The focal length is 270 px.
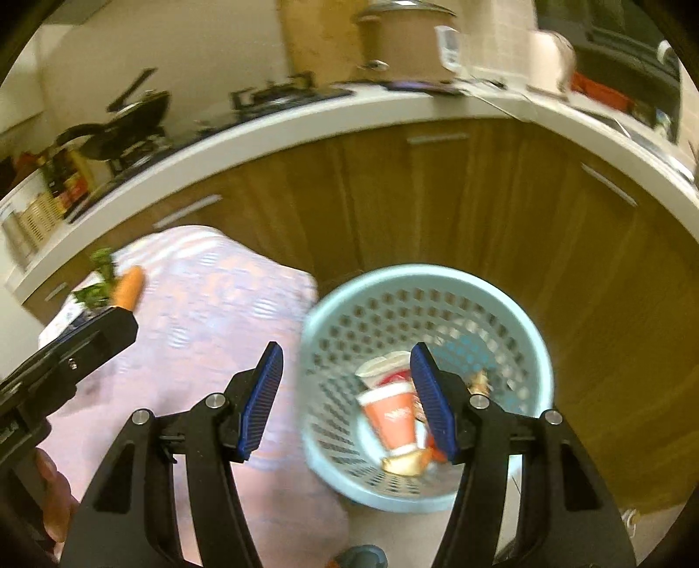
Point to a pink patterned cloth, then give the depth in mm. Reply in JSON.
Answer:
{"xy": [209, 314], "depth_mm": 253}

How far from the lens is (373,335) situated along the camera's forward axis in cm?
37.7

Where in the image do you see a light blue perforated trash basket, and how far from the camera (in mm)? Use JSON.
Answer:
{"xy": [515, 306], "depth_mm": 264}

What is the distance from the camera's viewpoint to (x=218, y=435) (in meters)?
0.061

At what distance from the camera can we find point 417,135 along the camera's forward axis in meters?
0.452

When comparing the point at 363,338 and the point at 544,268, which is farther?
the point at 544,268

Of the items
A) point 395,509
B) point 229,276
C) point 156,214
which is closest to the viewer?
point 395,509

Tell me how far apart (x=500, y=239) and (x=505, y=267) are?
10.0 centimetres

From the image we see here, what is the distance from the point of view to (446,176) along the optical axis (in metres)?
0.539

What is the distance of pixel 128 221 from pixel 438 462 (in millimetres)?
691

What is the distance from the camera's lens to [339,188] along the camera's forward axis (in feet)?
1.624

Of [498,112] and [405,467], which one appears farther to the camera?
[498,112]

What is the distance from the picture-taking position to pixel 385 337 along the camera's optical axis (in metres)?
0.389

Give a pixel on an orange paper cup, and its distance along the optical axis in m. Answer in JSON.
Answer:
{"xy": [391, 417], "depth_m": 0.350}

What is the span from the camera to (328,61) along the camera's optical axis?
26.56 inches

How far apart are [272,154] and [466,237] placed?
0.546 m

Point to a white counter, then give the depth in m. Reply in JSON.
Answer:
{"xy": [305, 126], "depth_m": 0.381}

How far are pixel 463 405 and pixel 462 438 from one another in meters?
0.013

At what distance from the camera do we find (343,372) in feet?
1.206

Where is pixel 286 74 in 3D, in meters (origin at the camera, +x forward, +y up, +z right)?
(0.717, 0.738, -0.219)

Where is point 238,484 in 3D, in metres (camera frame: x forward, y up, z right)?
(0.145, -0.147, -0.081)
